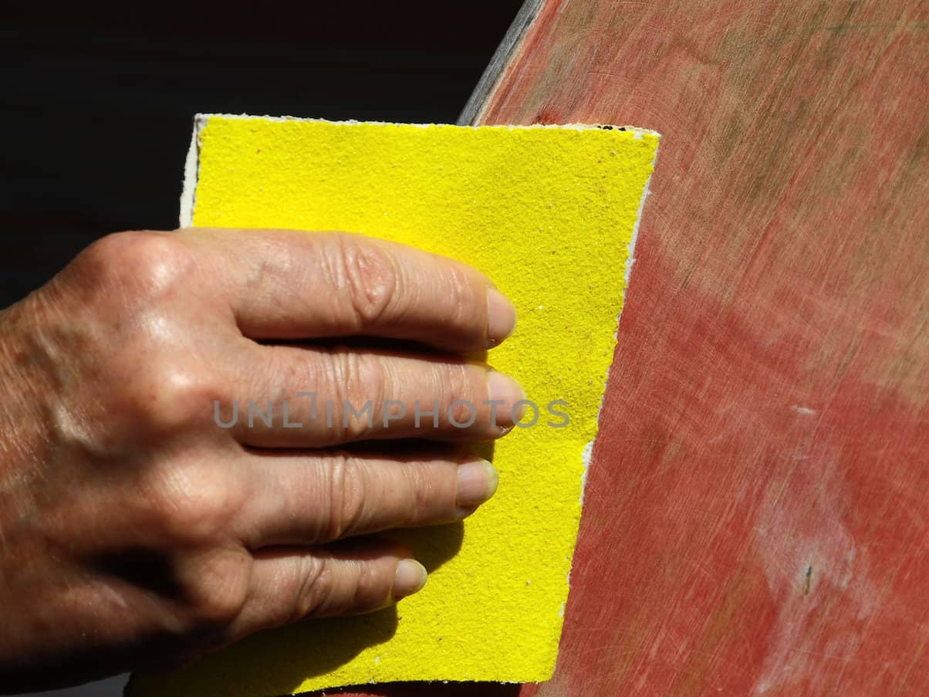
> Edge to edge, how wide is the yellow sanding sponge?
Just about 9.6cm.
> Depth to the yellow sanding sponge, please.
Somewhere near 26.2cm.
